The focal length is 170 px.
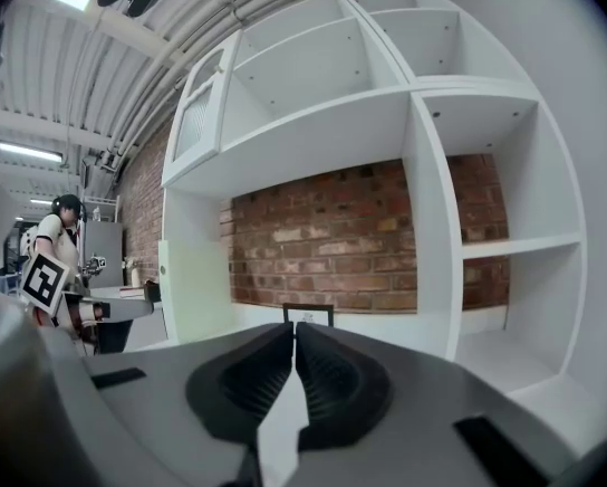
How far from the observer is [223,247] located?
0.61 m

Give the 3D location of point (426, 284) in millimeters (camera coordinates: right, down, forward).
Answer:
(254, 85, 299)

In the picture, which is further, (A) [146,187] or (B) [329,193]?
(A) [146,187]

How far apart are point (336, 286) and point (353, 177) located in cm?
36.9

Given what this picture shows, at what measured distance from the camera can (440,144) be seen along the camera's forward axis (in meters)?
0.17

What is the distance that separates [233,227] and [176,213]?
0.877 feet

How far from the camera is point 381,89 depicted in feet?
0.66

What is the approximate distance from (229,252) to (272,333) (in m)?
0.73

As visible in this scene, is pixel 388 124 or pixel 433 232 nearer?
pixel 433 232

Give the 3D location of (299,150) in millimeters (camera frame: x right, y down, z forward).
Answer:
(-8, -222, 367)

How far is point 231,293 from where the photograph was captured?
28.81 inches

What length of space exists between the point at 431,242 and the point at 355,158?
29.0 cm

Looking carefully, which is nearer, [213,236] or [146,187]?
[213,236]

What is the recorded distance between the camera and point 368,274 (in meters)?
0.51

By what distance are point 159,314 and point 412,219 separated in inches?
52.63

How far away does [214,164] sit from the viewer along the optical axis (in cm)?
38.3

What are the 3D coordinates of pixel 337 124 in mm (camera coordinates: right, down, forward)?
(68, -231, 282)

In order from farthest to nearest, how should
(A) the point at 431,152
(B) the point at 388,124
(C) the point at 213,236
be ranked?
(C) the point at 213,236
(B) the point at 388,124
(A) the point at 431,152

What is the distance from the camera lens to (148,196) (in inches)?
47.45

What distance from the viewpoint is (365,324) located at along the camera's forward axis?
0.43 metres

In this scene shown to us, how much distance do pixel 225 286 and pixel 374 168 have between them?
68.2 centimetres

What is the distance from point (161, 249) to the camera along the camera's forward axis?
1.350ft

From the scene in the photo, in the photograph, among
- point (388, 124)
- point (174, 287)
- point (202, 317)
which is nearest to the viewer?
point (388, 124)
